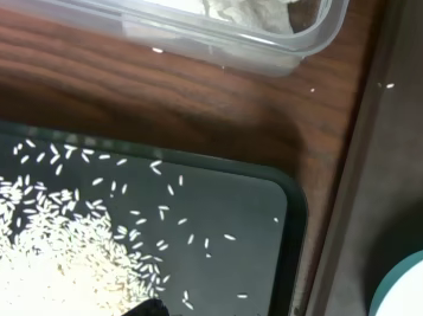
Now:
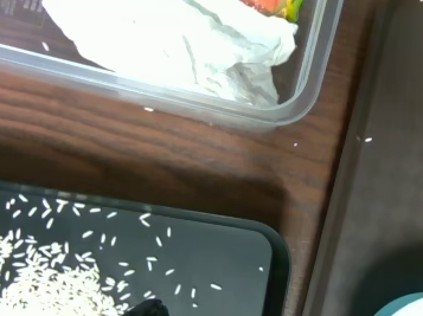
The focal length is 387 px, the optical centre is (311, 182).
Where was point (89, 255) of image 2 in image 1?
[100, 202]
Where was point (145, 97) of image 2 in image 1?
[152, 34]
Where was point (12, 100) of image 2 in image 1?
[14, 39]
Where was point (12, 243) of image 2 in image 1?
[22, 189]
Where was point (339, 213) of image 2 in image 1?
[358, 164]
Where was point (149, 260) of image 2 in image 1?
[161, 209]
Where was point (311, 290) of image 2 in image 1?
[327, 242]
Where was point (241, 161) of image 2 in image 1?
[255, 107]
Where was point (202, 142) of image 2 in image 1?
[214, 87]
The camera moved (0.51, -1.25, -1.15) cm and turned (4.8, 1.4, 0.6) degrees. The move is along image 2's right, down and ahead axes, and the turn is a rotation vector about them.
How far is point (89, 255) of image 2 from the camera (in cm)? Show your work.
In image 1: (100, 202)
Lens distortion: small
With the camera's turn undone = (100, 202) rotated by (-4.8, -1.4, -0.6) degrees = (86, 238)
Shift in y = 238 - 255 = -17 px
Pixels from centre = 238 - 182 = 56 px
Depth = (focal length × move down - pixels from centre × move ahead) / shift = (387 × (-1.25) - 56 × (-1.15)) / (-17) = (-483.75 - (-64.4)) / (-17) = -419.35 / (-17) = 24.7 cm
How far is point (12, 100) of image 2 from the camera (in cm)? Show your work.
In image 1: (14, 39)
Lens distortion: too large to triangulate
Estimated depth ≈ 24.5 cm
